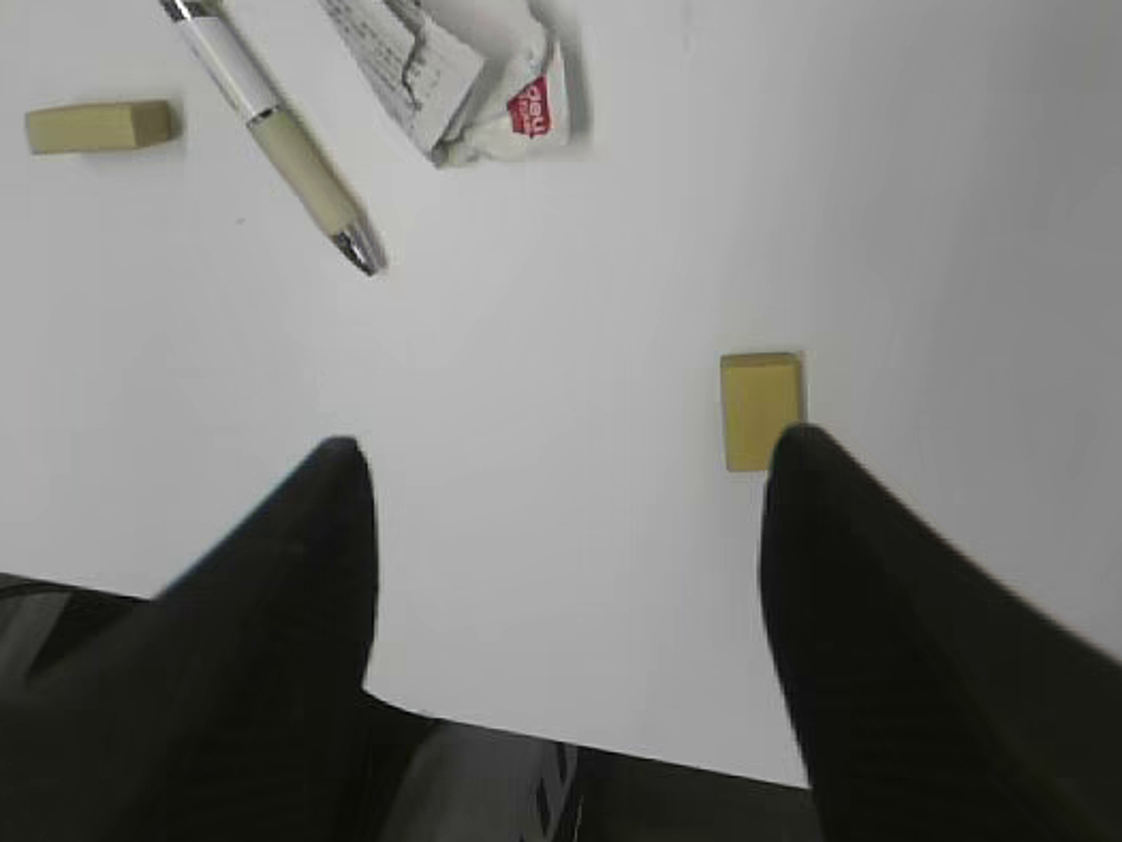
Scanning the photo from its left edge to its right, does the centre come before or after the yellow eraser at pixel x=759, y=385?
before
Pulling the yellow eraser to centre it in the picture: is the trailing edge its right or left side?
right
